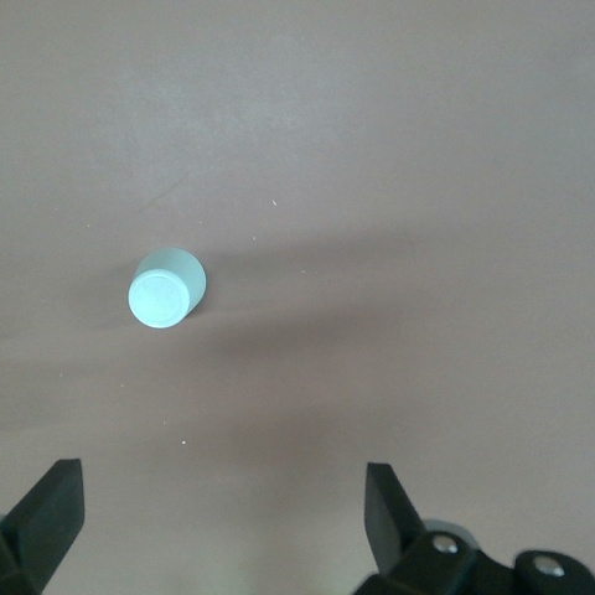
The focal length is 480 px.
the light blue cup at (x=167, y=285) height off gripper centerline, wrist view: up: 0.040 m
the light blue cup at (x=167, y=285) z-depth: 0.436 m
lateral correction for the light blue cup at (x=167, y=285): left
